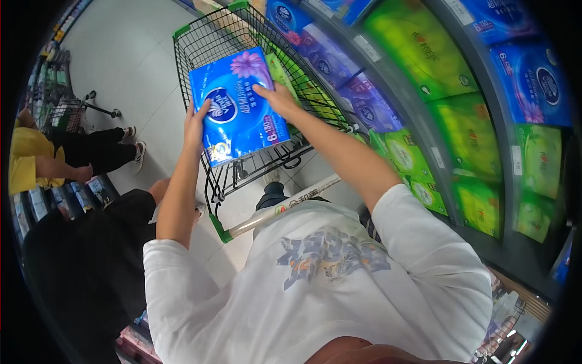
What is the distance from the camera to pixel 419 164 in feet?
2.23

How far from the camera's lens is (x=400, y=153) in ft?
2.49

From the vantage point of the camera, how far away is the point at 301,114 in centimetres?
35.7

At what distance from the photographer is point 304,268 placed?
233 millimetres

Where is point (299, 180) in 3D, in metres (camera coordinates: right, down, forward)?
(0.027, -0.029, 1.371)

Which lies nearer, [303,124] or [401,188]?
[401,188]

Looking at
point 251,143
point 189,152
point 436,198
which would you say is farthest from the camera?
point 436,198

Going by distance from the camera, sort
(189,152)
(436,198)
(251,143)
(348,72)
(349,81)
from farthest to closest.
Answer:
1. (436,198)
2. (349,81)
3. (348,72)
4. (251,143)
5. (189,152)

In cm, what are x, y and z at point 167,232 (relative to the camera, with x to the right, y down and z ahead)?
(-23.2, 8.8, 27.3)

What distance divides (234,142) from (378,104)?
1.738 feet

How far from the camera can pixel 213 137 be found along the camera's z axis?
0.39 metres

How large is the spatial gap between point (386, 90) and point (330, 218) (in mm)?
491

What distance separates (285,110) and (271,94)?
52 mm

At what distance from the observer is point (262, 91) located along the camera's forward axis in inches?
14.91

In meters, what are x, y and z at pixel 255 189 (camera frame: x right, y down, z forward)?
(-0.286, 0.040, 1.314)

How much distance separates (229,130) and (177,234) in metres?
0.25

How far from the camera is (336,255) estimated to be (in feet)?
0.96

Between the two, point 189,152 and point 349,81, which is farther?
point 349,81

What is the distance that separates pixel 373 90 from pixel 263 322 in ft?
2.38

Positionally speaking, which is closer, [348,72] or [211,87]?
[211,87]

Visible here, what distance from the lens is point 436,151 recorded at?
52.9 cm

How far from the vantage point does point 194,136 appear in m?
0.35

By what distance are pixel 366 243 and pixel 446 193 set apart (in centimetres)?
59.8
